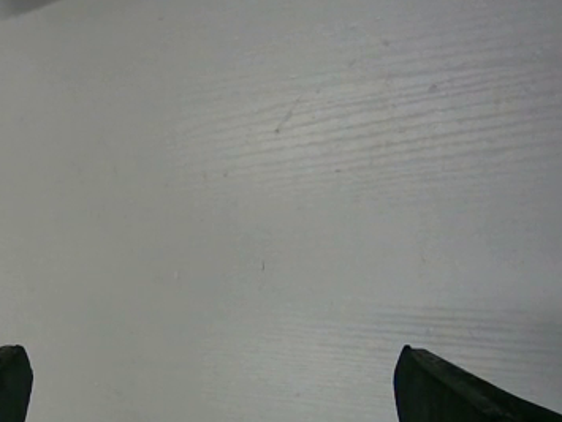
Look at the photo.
Distance of the spot at (455, 21) from the lens?
=> Approximately 27.7cm.
i need the depth for the spot at (247, 166)
=> 31.8cm or so.
depth of the spot at (10, 252)
=> The spot at (10, 252) sits about 38.9cm away.
Any idea how far the spot at (561, 406) is from the spot at (247, 166)?
=> About 17.7cm.
